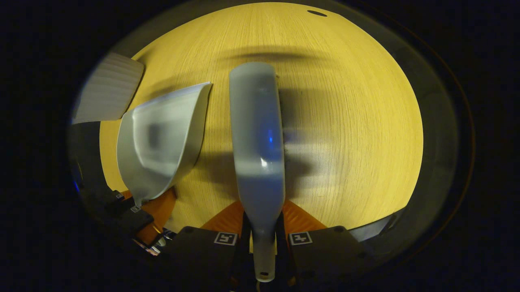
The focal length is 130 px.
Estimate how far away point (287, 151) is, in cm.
12.1
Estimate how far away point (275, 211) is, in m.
0.091
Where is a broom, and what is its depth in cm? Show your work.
Pixel: (256, 134)
Edge pixels: (236, 174), (285, 170)
Span in pixels = √((285 - 236)² + (174 - 170)²) = 49 px
Actual span ≈ 3.2 cm
Depth = focal length · actual span / span in pixels = 130 · 3.2 / 49 = 8.5 cm
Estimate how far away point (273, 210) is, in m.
0.090
